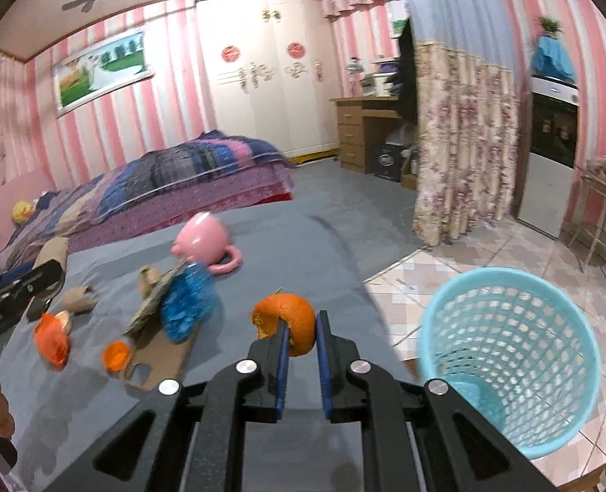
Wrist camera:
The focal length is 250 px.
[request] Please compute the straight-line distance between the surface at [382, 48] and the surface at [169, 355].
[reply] Approx. 291.9 cm.
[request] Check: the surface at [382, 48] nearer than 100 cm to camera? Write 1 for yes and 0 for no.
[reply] 0
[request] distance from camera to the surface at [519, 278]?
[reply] Approx. 25.1 cm.
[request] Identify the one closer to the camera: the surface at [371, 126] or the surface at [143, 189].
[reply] The surface at [143, 189].
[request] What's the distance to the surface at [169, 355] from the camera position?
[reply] Approx. 23.0 cm.
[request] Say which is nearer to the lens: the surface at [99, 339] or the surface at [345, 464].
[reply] The surface at [345, 464].
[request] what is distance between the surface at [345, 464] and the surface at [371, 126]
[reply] Approx. 236.9 cm.
